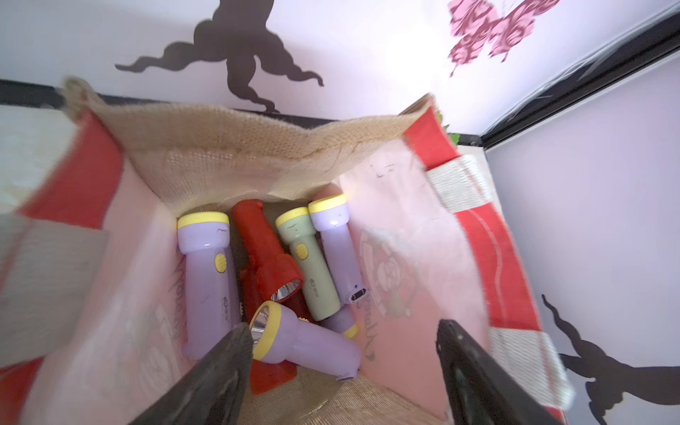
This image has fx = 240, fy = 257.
Query: Am I, at my fingertips, closer than 12 inches to the pale green flashlight located at (312, 272)?
Result: Yes
Query: For alignment with the lilac flashlight located at (206, 287), what lateral step should the arm take (inches)? Round it. Number only. Use signs: + is right.
Result: -5
